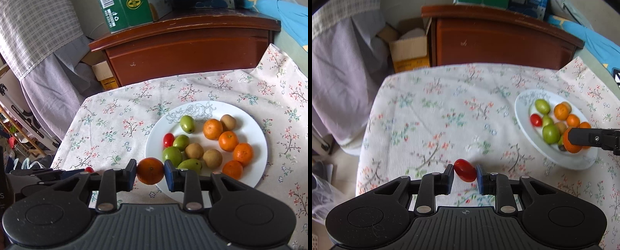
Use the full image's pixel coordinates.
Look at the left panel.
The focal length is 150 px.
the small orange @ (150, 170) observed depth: 5.3 inches
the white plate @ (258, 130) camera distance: 8.3 inches
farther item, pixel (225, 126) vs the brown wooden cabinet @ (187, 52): the brown wooden cabinet @ (187, 52)
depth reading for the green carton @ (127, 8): 9.9 inches
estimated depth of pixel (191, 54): 13.1 inches
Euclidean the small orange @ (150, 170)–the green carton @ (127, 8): 12.8 inches
